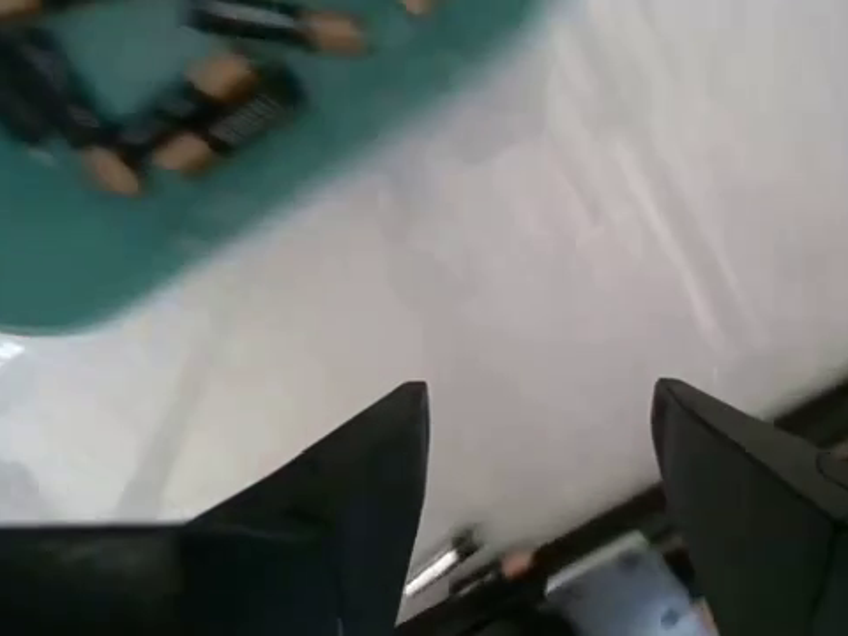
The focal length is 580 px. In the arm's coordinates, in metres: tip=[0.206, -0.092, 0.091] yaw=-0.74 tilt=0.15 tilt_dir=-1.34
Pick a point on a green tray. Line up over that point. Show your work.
Green tray: at (50, 253)
Spot straight below the gripper: (483, 246)
Offset right in the picture ≈ -0.136 m
Offset up in the picture ≈ 0.005 m
Picture right, in the arm's axes = (cos(yaw), sin(yaw)) = (cos(-0.74), sin(-0.74)) = (0.738, -0.674)
Picture up, in the arm's axes = (-sin(yaw), cos(yaw)) = (0.674, 0.738)
Move = offset right * picture right + offset up * picture up = -0.136 * (0.738, -0.674) + 0.005 * (0.674, 0.738) = (-0.097, 0.095) m
Goal = tip + move = (0.206, -0.092) + (-0.097, 0.095) = (0.109, 0.003) m
Length of the move = sqrt((-0.097)^2 + 0.095^2) = 0.136 m
Lined up before the move (within 0.02 m)? 0.136 >= 0.02, so no
